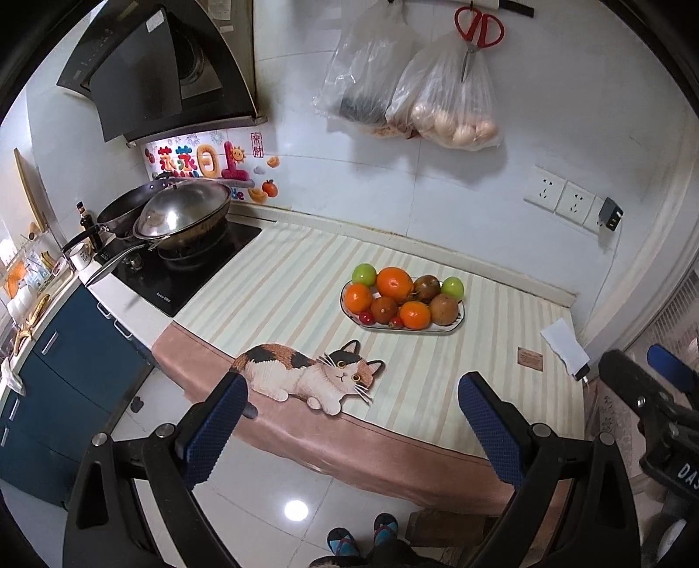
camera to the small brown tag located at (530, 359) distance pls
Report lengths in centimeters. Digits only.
50
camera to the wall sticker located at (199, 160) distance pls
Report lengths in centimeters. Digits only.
79
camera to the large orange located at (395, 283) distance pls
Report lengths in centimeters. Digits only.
55
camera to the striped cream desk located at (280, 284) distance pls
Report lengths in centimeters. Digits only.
64
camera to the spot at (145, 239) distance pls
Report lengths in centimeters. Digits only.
53
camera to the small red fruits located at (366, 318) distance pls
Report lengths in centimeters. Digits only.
53
